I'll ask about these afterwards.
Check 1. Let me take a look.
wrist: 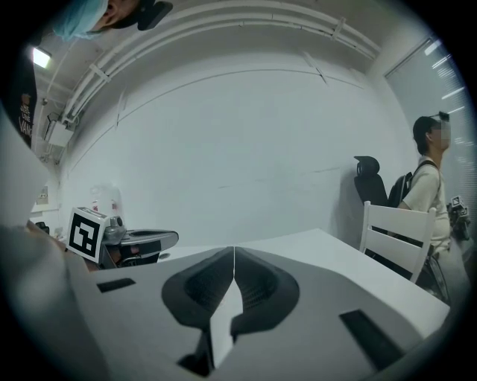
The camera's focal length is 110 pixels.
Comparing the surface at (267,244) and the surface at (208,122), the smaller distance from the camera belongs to the surface at (267,244).
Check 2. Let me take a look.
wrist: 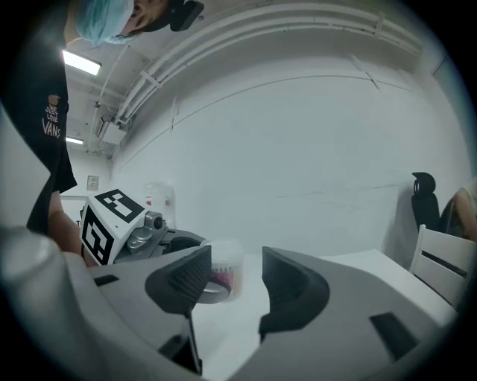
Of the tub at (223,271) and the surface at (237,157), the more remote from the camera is the surface at (237,157).
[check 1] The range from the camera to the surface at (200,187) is 0.797 metres.
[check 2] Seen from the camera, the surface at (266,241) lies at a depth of 0.769 metres.
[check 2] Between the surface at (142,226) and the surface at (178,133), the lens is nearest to the surface at (142,226).
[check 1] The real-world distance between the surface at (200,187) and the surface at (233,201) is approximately 0.264 metres.
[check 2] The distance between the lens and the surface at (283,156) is 0.749 metres.
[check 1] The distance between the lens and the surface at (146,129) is 0.825 metres.
